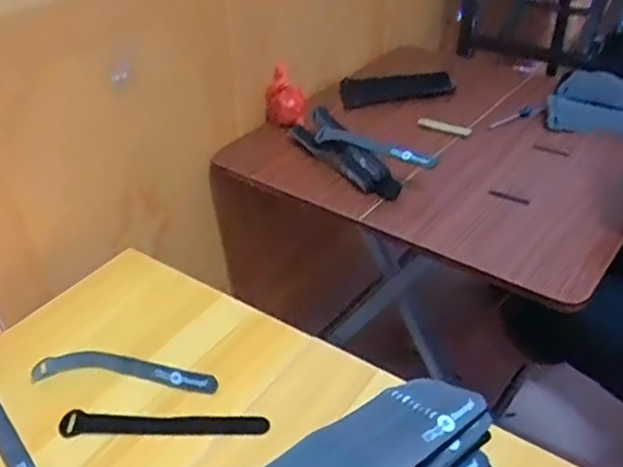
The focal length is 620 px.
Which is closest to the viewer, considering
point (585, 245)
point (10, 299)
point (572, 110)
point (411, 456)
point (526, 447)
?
point (411, 456)

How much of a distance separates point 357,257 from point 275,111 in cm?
26.6

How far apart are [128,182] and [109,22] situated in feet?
0.70

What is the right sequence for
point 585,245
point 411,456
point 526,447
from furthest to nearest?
point 585,245, point 526,447, point 411,456

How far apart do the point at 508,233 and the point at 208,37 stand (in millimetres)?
512

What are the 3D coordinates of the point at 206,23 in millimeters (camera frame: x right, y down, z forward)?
(-148, -296, 873)

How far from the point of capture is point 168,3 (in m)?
0.82

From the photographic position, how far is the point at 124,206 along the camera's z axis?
87.2cm

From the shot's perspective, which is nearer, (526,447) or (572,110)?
(526,447)

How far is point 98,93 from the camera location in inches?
31.12

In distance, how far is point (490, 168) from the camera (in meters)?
0.91

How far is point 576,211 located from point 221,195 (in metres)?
0.54

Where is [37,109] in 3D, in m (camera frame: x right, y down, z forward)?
(-0.312, -0.142, 0.709)

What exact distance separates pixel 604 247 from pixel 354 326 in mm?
426

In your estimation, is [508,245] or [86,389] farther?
[508,245]

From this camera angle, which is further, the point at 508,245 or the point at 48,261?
the point at 508,245

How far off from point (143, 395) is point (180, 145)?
0.43 meters

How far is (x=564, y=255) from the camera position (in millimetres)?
842

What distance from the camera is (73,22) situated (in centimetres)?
72.2

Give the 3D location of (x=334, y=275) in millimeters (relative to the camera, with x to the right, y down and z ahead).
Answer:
(37, 69, 1021)

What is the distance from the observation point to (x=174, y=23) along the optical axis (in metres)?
0.84

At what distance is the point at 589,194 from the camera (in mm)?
788

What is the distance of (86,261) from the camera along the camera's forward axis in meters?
0.83
